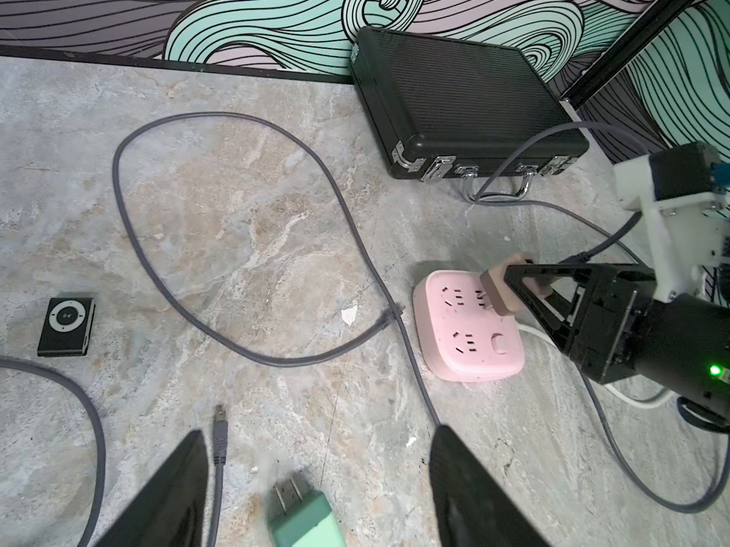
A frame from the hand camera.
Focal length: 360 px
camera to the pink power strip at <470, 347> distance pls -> It's roughly 32.6 centimeters from the lens.
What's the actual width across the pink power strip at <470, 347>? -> That'd be about 9.4 centimeters.
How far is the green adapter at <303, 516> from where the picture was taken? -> 23.6 centimeters.
